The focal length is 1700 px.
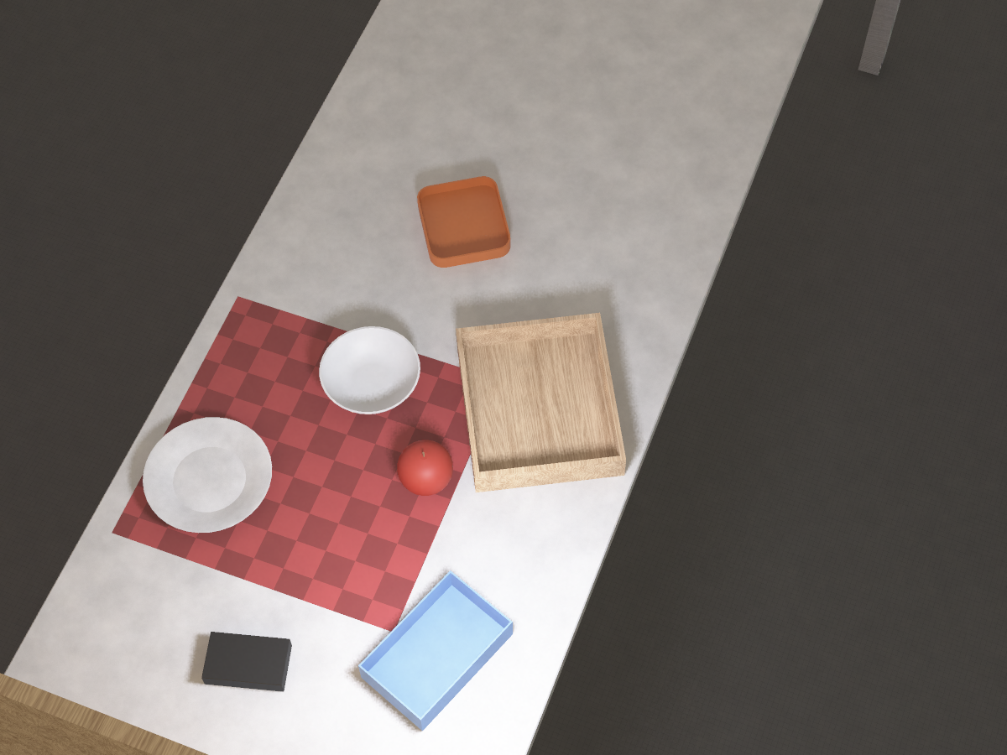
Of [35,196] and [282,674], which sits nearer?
[282,674]

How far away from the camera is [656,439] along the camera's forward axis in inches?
133.85

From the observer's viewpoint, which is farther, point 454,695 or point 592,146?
point 592,146

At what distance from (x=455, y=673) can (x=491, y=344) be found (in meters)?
0.51

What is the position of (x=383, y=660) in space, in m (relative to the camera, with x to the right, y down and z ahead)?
(-0.161, 0.379, 2.277)

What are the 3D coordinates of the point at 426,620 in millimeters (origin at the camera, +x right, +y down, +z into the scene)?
(-104, 329, 2304)

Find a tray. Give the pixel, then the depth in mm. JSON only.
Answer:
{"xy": [435, 650], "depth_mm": 2283}

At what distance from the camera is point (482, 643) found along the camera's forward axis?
7.503ft

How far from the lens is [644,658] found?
10.410 feet

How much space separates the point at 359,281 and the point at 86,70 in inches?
63.04

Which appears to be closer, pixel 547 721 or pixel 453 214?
pixel 453 214

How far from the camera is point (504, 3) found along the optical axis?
9.358 feet

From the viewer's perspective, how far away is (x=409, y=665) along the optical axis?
2273 mm

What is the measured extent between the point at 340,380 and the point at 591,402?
0.37 m

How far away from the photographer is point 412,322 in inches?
100.13

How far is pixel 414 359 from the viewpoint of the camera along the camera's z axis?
2.48m

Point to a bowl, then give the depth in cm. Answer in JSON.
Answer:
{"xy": [369, 370], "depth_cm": 249.8}

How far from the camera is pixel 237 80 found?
387.1 centimetres

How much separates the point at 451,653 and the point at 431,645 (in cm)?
2.9
